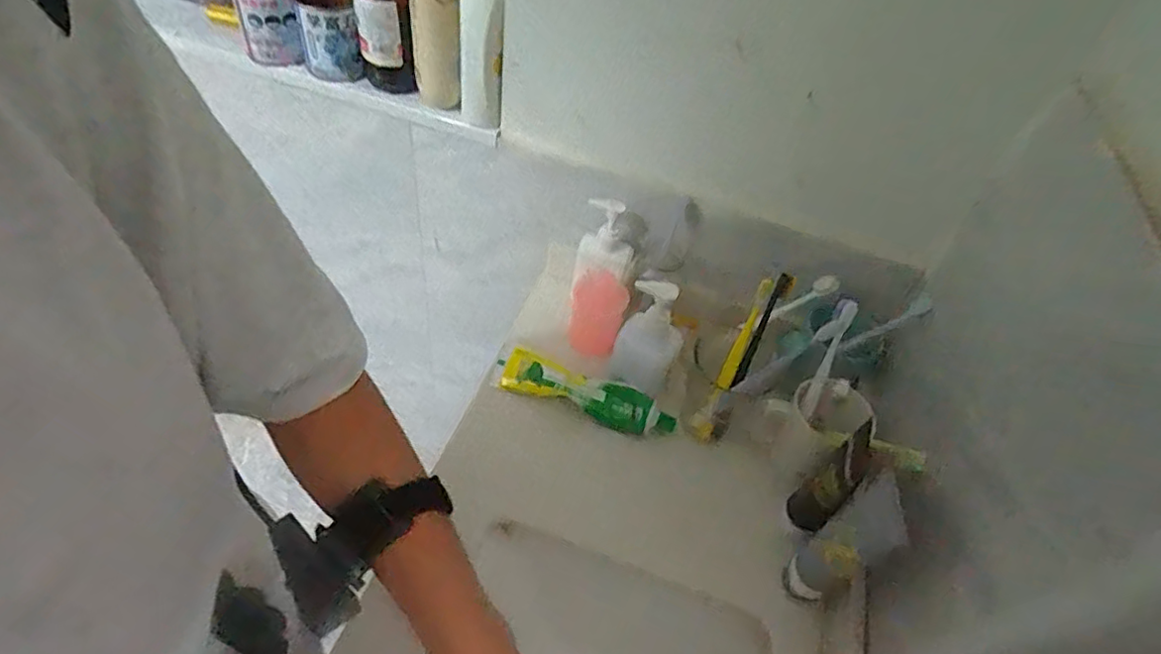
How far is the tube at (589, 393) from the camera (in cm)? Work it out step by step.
Edge pixels: (500, 361), (676, 427)
Actual size ≈ 20.2 cm
Apparent size = √((676 − 500)² + (427 − 361)²) = 188 px
Focal length ≈ 600 px
Depth = focal length × actual size / apparent size = 600 × 20.2 / 188 = 64.5 cm
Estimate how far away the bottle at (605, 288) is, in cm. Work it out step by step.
Edge pixels: (612, 199), (591, 358)
Actual size ≈ 18.6 cm
Apparent size = √((612 − 591)² + (358 − 199)²) = 160 px
Depth = focal length × actual size / apparent size = 600 × 18.6 / 160 = 69.8 cm
